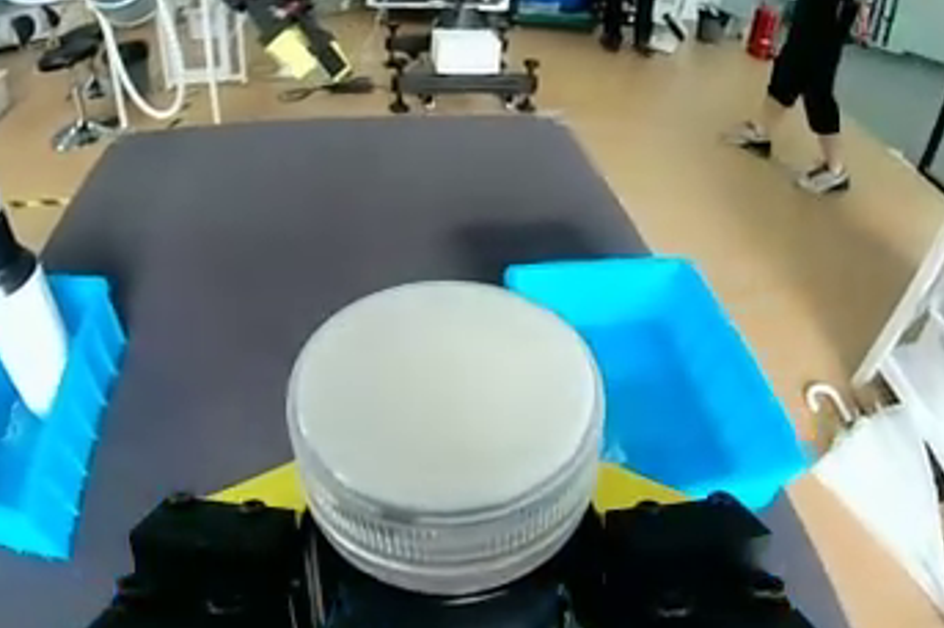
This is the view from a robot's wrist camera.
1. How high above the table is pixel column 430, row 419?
about 30.0cm
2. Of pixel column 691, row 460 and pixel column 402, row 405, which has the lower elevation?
pixel column 691, row 460
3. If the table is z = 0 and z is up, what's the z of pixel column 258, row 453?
about 0.0cm
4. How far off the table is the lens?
about 36.2cm
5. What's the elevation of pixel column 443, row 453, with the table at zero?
about 30.0cm
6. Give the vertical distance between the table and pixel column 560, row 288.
about 5.2cm
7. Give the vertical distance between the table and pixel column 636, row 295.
about 3.9cm
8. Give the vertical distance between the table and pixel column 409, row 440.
about 30.0cm
